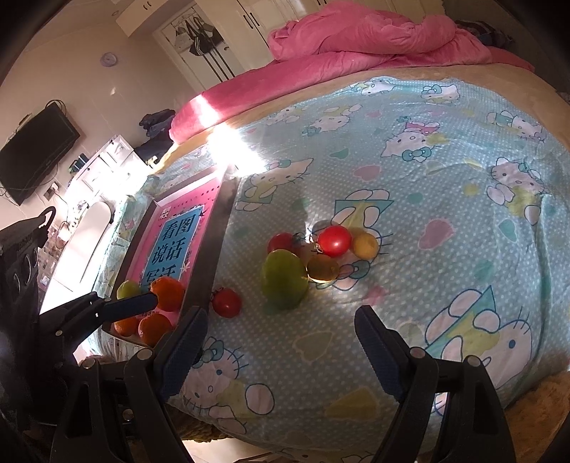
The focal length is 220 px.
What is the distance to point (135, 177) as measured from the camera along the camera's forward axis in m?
1.310

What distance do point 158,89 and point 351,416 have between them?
3214mm

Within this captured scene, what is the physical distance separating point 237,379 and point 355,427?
10.9 centimetres

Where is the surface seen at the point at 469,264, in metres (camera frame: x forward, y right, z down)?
(0.126, 0.147, 0.012)

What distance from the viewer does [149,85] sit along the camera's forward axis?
171.9cm

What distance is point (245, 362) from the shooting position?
6.95 inches

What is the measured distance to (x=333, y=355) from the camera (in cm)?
14.6

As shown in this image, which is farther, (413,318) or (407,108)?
(407,108)

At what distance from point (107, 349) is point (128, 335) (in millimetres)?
135

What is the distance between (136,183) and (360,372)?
5.744 ft

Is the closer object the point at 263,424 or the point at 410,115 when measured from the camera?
the point at 263,424

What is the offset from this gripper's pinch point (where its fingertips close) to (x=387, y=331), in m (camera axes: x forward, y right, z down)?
(-0.042, 0.047, 0.001)

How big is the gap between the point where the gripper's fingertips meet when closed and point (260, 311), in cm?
8.0

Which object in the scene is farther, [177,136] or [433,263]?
[177,136]

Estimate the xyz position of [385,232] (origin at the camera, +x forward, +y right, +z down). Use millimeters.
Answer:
(187, 95, -16)

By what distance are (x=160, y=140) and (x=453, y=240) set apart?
2098 mm

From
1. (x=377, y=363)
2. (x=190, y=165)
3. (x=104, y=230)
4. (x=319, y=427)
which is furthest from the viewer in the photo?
(x=104, y=230)

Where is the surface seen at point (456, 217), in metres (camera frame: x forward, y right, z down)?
(0.151, 0.158, -0.029)

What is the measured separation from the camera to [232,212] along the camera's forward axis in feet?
1.017

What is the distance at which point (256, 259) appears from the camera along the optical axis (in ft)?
0.789

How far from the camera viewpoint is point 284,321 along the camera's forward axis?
186 millimetres

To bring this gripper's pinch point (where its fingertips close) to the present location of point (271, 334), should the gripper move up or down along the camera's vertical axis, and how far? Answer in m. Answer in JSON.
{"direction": "down", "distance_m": 0.039}

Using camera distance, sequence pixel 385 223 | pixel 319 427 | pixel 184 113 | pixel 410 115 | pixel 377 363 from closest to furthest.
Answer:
pixel 377 363 → pixel 319 427 → pixel 385 223 → pixel 410 115 → pixel 184 113

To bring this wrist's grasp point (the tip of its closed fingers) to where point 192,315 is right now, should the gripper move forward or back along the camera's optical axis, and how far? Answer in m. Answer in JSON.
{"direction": "back", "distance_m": 0.028}

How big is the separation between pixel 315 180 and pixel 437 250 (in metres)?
0.177

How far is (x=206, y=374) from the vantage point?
185 millimetres

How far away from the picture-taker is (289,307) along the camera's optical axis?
190 millimetres
